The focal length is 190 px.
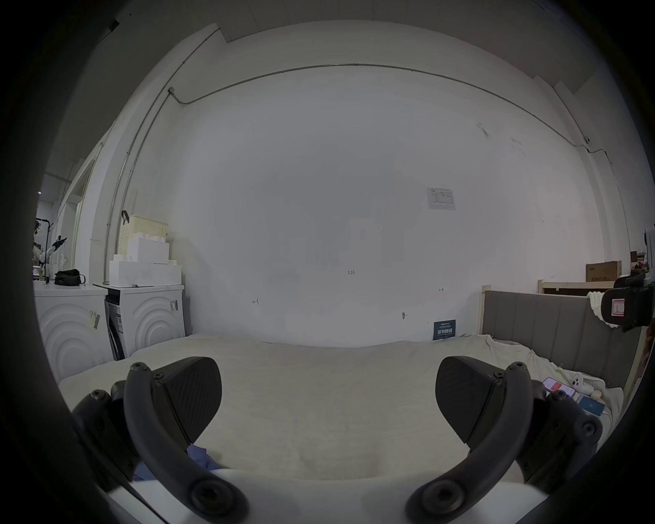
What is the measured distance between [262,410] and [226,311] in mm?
964

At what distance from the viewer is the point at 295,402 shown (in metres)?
0.53

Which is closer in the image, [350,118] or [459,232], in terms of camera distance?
[459,232]

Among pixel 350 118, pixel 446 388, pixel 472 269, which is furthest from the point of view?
pixel 350 118

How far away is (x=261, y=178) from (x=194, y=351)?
1239 mm

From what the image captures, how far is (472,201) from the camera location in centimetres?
116.2

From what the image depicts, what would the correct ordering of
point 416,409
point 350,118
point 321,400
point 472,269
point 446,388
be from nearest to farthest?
1. point 446,388
2. point 416,409
3. point 321,400
4. point 472,269
5. point 350,118

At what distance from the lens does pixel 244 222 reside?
1.29 m

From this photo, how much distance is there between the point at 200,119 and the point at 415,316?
2.80m

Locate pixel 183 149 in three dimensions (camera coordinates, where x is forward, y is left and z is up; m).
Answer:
(1.426, 1.518, 1.188)

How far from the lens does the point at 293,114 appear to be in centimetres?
133.2

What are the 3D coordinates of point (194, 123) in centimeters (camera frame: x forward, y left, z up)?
(144.7, 150.6, 156.7)

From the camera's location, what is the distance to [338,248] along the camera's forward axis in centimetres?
122.5

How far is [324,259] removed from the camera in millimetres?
1228

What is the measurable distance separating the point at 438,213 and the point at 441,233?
0.492 ft

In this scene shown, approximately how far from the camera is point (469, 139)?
118.9 cm

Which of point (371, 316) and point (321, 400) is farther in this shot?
point (371, 316)

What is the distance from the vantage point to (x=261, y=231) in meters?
1.28

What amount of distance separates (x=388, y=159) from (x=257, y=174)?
983 millimetres

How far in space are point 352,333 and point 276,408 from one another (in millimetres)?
757

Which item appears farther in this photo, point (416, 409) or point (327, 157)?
point (327, 157)

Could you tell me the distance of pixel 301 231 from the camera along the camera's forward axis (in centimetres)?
125.3

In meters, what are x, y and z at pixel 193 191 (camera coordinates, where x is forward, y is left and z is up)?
(1.368, 1.194, 0.631)
